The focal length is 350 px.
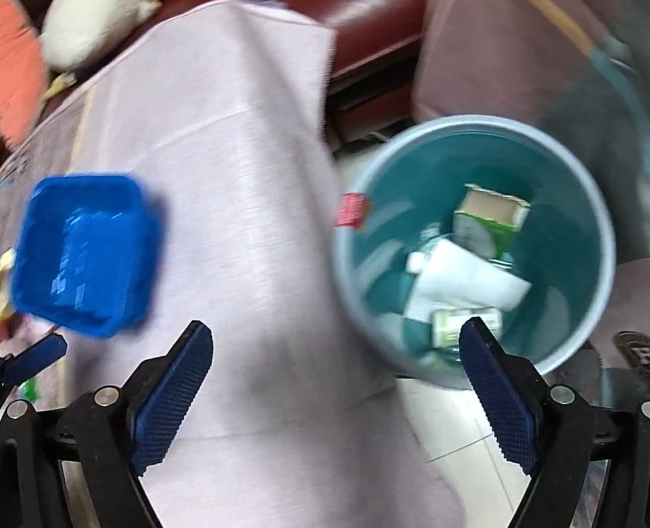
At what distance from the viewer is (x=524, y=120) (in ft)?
0.920

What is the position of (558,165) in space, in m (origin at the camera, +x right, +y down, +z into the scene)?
(0.206, -0.082, 0.251)

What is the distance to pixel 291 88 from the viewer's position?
395mm

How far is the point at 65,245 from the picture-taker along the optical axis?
27.7 cm

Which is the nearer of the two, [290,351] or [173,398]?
[173,398]

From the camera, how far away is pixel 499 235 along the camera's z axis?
36.8cm

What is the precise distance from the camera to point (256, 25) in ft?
1.233

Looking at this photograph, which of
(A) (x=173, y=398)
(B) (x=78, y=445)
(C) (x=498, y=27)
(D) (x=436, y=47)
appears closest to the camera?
(B) (x=78, y=445)

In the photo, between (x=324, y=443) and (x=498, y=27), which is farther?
(x=498, y=27)

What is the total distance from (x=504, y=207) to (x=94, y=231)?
41.6cm

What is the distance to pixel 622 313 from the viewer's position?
23.4 cm

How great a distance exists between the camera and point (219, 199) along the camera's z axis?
0.843 ft

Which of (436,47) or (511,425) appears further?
(436,47)

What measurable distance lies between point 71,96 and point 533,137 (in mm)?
654

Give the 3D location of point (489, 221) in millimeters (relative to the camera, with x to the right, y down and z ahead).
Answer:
(179, -44, 352)

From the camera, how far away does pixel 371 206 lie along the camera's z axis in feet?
1.023

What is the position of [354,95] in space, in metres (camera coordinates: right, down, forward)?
(0.049, -0.283, 0.543)

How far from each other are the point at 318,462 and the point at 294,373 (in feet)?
0.193

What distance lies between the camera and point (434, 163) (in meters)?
0.323

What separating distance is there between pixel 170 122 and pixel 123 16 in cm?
41.3

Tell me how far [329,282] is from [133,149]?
0.244 meters

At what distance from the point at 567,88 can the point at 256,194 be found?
26.7 centimetres

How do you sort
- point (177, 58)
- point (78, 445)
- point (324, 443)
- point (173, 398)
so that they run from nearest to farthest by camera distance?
point (78, 445), point (173, 398), point (324, 443), point (177, 58)
